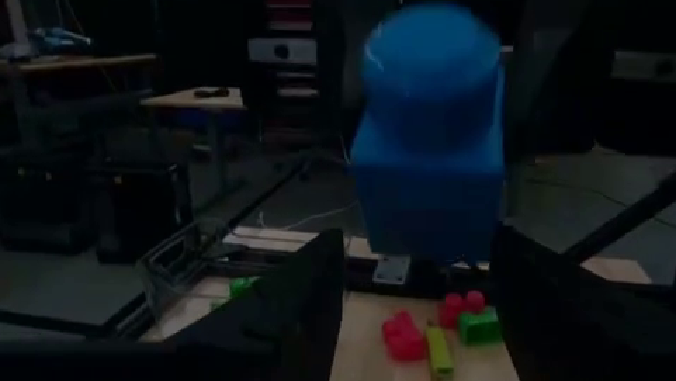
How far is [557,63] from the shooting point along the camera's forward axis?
0.12 meters

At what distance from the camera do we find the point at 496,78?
80mm

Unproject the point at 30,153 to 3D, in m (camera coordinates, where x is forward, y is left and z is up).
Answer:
(2.655, 1.688, 0.205)

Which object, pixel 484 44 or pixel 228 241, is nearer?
pixel 484 44

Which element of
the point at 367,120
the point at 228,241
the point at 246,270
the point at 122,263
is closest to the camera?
the point at 367,120

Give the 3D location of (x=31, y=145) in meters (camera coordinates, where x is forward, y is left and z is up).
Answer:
(2.970, 1.881, 0.282)

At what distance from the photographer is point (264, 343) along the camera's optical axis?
0.194 feet

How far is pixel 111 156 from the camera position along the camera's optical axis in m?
2.62

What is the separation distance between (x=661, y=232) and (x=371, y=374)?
8.903ft

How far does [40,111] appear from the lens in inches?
119.38

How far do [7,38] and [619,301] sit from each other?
14.795 ft

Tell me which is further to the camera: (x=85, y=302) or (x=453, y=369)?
(x=85, y=302)

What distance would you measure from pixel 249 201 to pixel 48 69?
1557 mm

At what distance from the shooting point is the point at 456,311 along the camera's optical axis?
2.001 feet

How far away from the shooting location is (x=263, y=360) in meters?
0.06

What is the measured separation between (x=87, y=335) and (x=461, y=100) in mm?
2211

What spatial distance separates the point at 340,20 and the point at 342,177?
3436 millimetres

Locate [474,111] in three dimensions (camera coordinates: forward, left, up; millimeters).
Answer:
(80, -25, 14)

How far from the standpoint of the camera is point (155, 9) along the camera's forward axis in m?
3.90

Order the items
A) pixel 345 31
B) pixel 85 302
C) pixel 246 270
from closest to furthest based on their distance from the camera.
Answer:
1. pixel 345 31
2. pixel 246 270
3. pixel 85 302

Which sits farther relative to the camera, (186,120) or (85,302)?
(186,120)

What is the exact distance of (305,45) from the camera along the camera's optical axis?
0.18 m

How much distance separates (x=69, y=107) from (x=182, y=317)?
3057mm
